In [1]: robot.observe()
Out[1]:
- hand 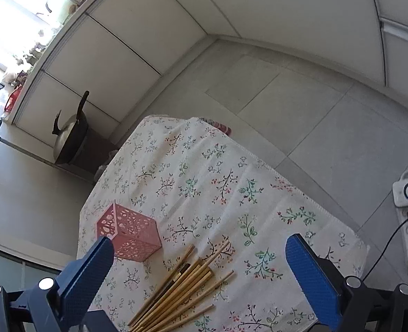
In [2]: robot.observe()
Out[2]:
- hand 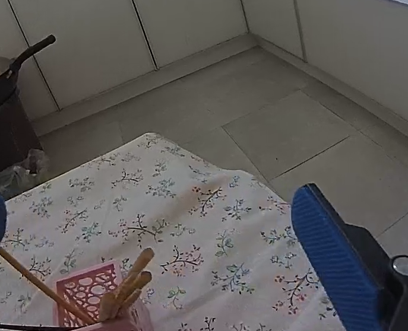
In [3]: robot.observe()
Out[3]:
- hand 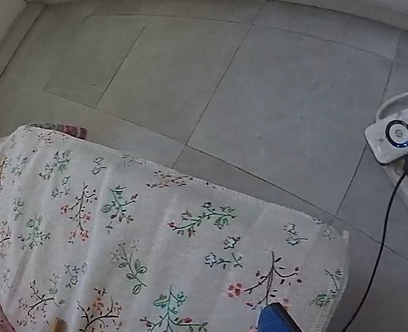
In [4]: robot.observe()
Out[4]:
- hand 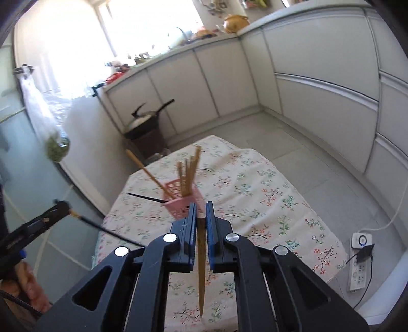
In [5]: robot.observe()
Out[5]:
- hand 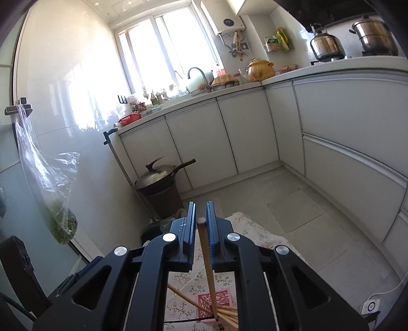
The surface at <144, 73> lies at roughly 1.543 meters from the camera.
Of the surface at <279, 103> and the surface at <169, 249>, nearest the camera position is the surface at <169, 249>.
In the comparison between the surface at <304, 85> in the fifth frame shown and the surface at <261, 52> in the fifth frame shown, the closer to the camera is the surface at <304, 85> in the fifth frame shown.
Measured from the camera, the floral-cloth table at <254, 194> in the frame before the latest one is 0.375 meters away.
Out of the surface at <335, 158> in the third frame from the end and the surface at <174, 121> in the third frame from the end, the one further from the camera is the surface at <174, 121> in the third frame from the end.
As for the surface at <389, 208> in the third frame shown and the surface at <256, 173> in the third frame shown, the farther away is the surface at <256, 173> in the third frame shown.
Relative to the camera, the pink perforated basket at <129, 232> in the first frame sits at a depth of 0.335 meters.
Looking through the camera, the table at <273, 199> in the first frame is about 0.289 meters away.
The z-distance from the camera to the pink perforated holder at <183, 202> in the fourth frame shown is 0.318 meters.
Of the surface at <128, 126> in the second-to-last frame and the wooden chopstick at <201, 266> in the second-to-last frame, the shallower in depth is the wooden chopstick at <201, 266> in the second-to-last frame.
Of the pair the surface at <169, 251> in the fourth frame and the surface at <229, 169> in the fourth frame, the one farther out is the surface at <229, 169> in the fourth frame.
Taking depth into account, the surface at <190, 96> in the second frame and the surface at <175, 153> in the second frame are 0.708 meters apart.
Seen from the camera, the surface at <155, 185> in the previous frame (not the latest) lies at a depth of 0.549 meters.
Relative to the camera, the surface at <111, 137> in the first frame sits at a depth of 1.345 meters.
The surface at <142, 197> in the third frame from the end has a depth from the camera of 0.287 meters.
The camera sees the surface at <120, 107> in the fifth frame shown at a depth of 1.268 meters.
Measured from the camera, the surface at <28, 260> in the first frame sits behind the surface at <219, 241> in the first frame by 0.148 meters.
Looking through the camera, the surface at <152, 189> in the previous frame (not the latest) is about 0.543 meters away.
